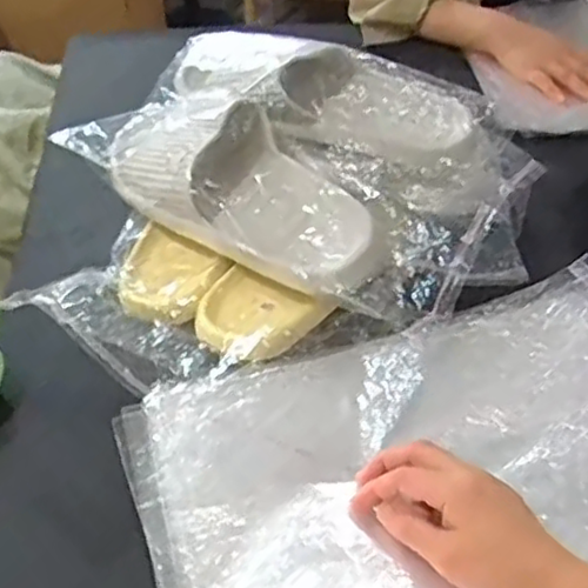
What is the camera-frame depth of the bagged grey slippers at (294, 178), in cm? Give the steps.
Edge pixels: (97, 121), (526, 280)
True size across the view ≈ 38.4 cm
Size in the image = √((526 − 97)² + (280 − 121)²) = 458 px
Focal length ≈ 770 px
Depth = focal length × true size / size in the image = 770 × 38.4 / 458 = 64.6 cm
